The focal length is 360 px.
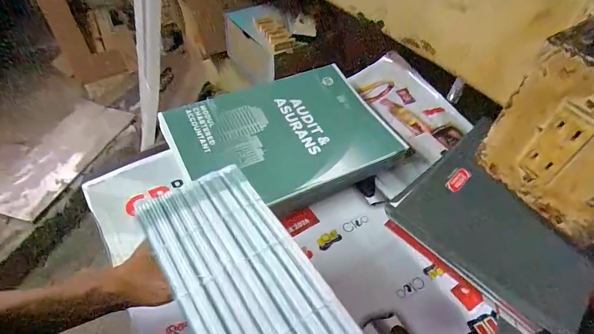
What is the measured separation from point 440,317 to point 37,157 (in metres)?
1.611

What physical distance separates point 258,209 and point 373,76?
21.07 inches

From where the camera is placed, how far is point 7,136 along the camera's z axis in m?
1.506

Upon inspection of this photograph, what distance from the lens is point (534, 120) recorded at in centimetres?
29.1

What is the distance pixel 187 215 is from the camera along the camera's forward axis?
25.8 cm

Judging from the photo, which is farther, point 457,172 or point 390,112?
point 390,112

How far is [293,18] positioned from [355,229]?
0.595 meters

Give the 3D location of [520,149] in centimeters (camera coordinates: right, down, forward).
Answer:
(19.1, -1.5, 31.1)

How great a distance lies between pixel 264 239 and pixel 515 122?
9.10 inches

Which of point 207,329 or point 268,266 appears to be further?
point 268,266

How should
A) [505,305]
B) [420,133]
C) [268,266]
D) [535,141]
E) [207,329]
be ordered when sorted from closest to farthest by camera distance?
1. [207,329]
2. [268,266]
3. [535,141]
4. [505,305]
5. [420,133]

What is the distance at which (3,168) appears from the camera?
55.12 inches

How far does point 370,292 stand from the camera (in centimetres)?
45.3

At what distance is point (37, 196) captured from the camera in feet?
4.171

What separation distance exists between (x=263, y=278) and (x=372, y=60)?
591mm

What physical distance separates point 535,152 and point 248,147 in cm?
35.6

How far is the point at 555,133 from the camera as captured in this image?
0.927ft

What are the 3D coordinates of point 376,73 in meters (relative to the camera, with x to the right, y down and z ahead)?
(0.156, -0.184, 0.725)

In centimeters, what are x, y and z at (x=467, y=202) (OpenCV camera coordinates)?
(23.1, 4.8, 49.1)

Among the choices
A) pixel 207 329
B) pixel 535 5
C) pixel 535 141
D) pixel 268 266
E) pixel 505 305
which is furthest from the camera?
pixel 505 305

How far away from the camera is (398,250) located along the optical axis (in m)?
0.491

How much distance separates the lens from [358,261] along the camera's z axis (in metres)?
0.478
